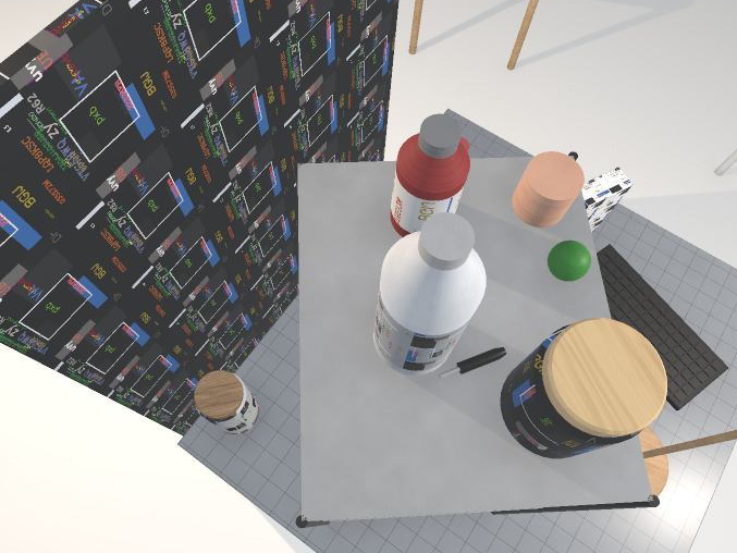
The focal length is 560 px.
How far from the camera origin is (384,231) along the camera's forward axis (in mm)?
513

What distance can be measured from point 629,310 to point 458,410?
2.336ft

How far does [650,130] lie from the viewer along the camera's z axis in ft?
6.78

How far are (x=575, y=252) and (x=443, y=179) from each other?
0.14 meters

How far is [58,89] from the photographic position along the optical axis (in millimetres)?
550

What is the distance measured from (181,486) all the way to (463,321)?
1412 millimetres

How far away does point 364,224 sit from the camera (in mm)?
515

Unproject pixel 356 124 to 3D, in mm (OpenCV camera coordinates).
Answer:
(-26, -335, 1249)

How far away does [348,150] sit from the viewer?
129.6cm

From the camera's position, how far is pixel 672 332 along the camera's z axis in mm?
1012

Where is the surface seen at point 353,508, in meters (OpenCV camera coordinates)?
(-0.011, 0.175, 0.415)

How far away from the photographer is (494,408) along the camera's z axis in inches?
17.70

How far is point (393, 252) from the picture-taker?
356mm

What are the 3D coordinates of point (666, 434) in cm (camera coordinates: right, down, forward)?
(51.2, 27.2, 95.3)

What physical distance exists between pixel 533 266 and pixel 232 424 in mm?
544

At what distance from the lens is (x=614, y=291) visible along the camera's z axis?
1.04m

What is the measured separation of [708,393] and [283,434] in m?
0.75

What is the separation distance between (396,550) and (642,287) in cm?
64.9
